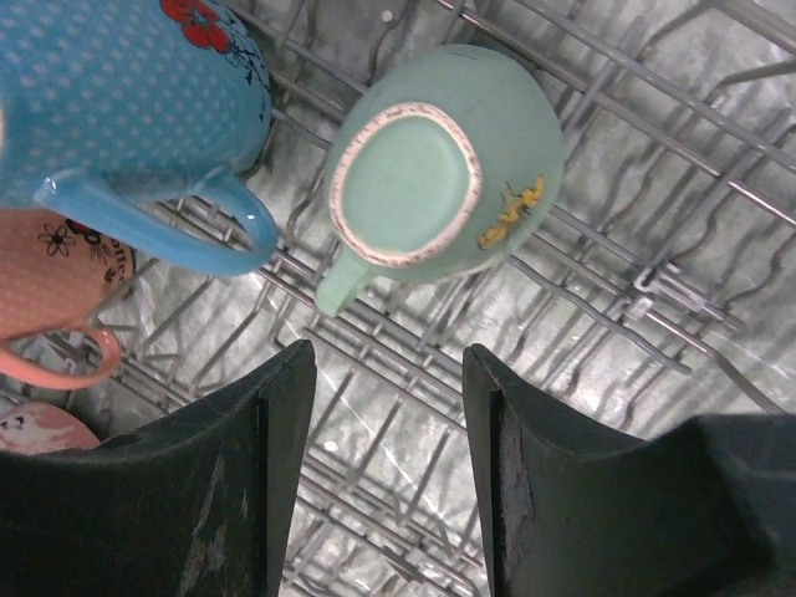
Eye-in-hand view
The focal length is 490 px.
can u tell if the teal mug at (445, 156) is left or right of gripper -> right
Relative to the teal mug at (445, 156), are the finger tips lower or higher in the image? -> lower
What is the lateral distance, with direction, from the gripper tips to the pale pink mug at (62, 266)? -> 15.2 cm left
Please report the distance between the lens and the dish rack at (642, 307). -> 19.9 cm
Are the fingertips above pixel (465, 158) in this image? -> no
